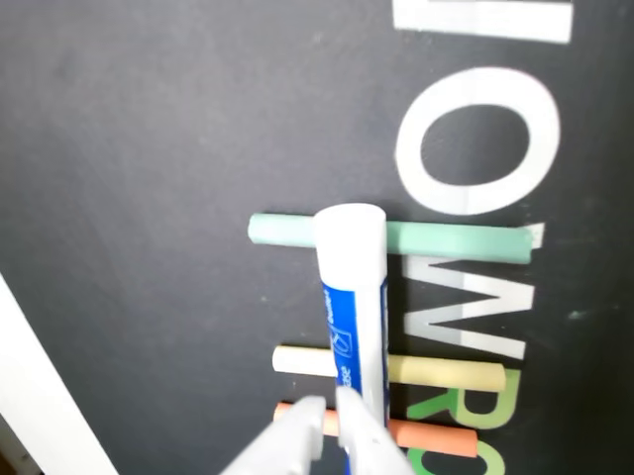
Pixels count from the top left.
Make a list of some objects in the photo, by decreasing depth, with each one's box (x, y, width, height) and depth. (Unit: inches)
orange chalk stick: [273, 403, 204, 55]; 5.3 in
yellow chalk stick: [272, 345, 234, 47]; 4.7 in
green chalk stick: [248, 214, 284, 50]; 3.7 in
blue and white marker: [313, 204, 76, 223]; 3.3 in

